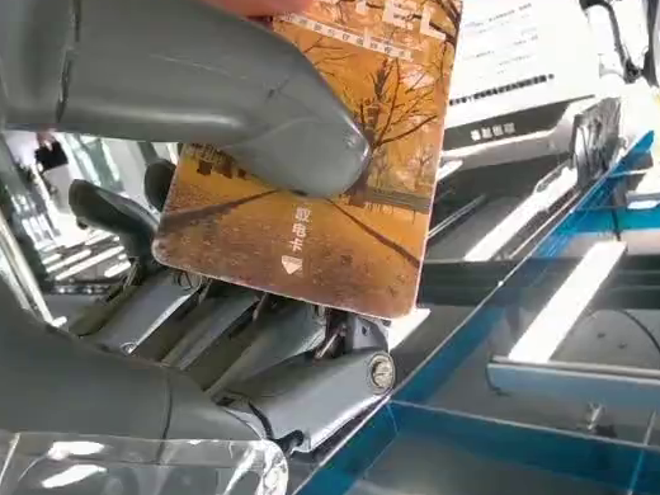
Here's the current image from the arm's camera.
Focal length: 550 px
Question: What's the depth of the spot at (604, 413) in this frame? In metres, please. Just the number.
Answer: 2.421

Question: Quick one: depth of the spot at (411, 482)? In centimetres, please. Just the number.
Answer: 239.1

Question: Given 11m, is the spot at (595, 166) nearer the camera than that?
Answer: Yes

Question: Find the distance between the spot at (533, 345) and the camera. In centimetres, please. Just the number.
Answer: 278.6

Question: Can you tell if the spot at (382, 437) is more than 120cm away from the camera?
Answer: Yes

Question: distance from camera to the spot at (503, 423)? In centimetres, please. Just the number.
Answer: 235.1

